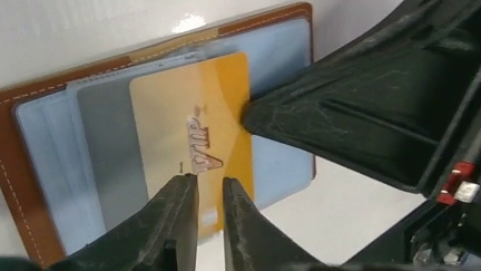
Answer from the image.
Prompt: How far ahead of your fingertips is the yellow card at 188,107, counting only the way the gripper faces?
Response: 0.042 m

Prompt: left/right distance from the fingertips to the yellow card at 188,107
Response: 0.005 m to the left

